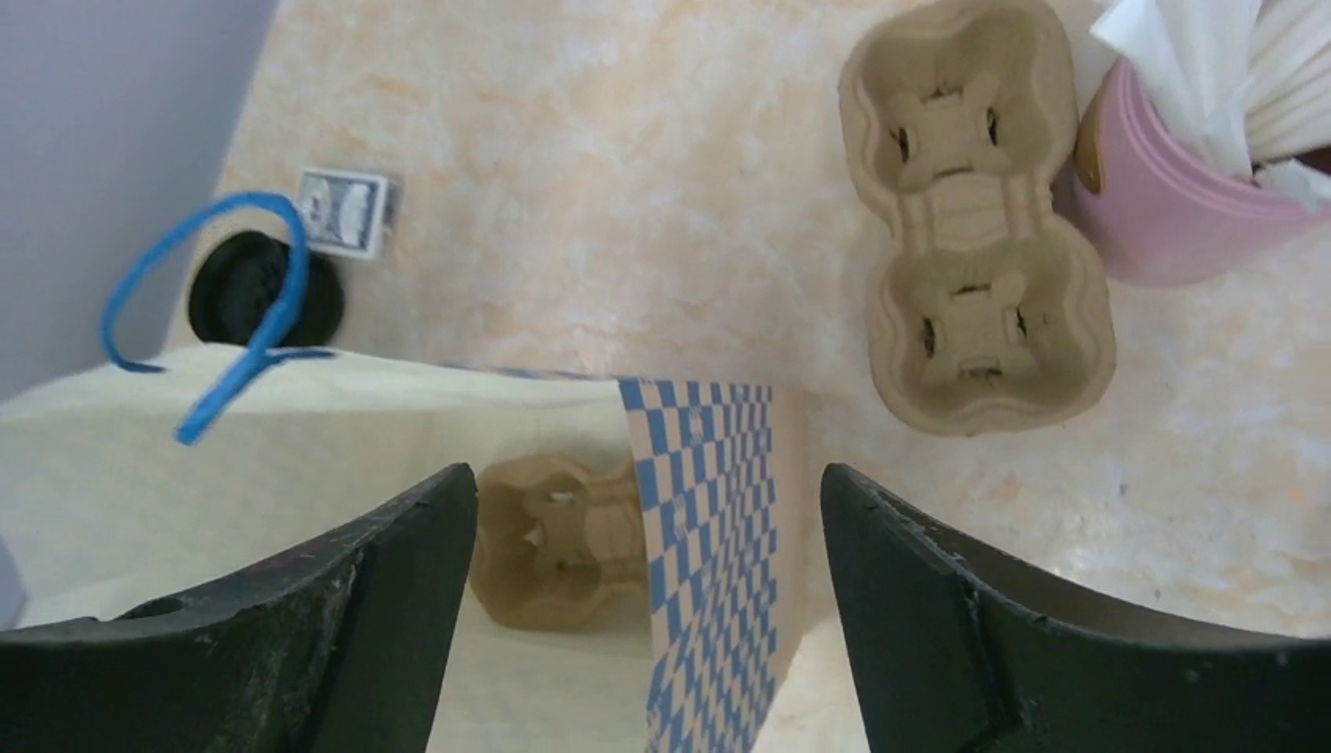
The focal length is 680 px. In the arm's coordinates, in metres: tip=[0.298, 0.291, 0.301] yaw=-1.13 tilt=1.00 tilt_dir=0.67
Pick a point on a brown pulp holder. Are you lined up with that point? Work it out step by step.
Brown pulp holder: pixel (561, 545)
Where the gripper would land if lowered vertically: (686, 469)
Offset right in the picture ≈ -0.165 m
Offset up in the picture ≈ -0.062 m
Picture right, in the arm's axes = (cos(yaw), sin(yaw)) = (cos(-1.13), sin(-1.13)) = (0.427, -0.904)
Picture up, in the arm's axes = (-sin(yaw), cos(yaw)) = (0.904, 0.427)
Move = offset right × picture right + offset up × picture up = -0.165 × (0.427, -0.904) + (-0.062) × (0.904, 0.427) = (-0.127, 0.123) m
Target = tip + move = (0.298, 0.291) + (-0.127, 0.123) = (0.171, 0.414) m
Distance to move = √((-0.127)² + 0.123²) = 0.177 m
Lined up (within 0.02 m)? 0.177 ≥ 0.02, so no
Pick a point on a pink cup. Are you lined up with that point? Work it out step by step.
Pink cup: pixel (1176, 220)
Where the gripper would land if lowered vertically: (686, 469)
Offset right in the picture ≈ 0.159 m
Offset up in the picture ≈ 0.095 m
Picture right, in the arm's axes = (cos(yaw), sin(yaw)) = (cos(-1.13), sin(-1.13)) = (0.427, -0.904)
Picture up, in the arm's axes = (-sin(yaw), cos(yaw)) = (0.904, 0.427)
Move = offset right × picture right + offset up × picture up = 0.159 × (0.427, -0.904) + 0.095 × (0.904, 0.427) = (0.154, -0.103) m
Target = tip + move = (0.298, 0.291) + (0.154, -0.103) = (0.452, 0.188) m
Distance to move = √(0.154² + (-0.103)²) = 0.185 m
Lined up (within 0.02 m)? 0.185 ≥ 0.02, so no
